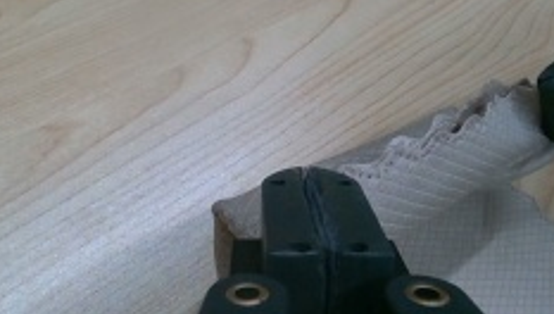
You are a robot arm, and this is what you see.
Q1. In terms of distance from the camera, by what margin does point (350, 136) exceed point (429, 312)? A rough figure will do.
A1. Roughly 13 cm.

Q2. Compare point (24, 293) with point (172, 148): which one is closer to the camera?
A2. Point (24, 293).

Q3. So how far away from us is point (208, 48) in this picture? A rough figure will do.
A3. Roughly 20 cm.

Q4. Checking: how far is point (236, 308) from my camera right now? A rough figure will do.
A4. Roughly 7 cm.

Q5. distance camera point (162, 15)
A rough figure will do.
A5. Roughly 21 cm.

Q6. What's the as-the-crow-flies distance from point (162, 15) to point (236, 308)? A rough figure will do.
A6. Roughly 16 cm.

